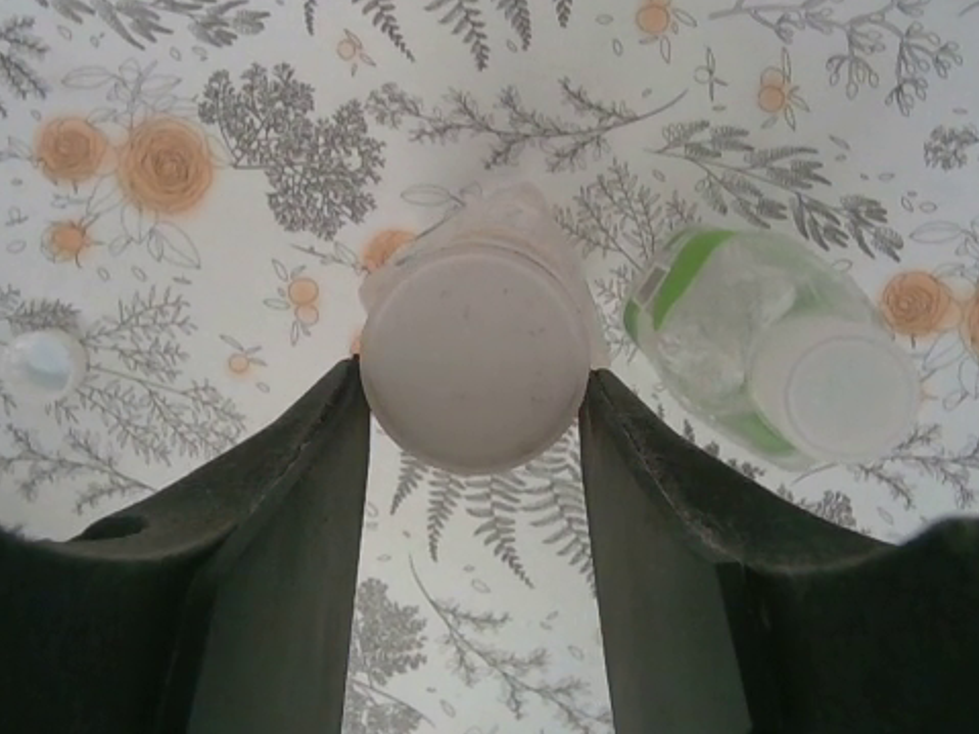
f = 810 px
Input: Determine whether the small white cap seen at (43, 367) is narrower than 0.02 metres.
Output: no
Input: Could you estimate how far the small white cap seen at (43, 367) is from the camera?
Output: It's roughly 0.34 metres from the lens.
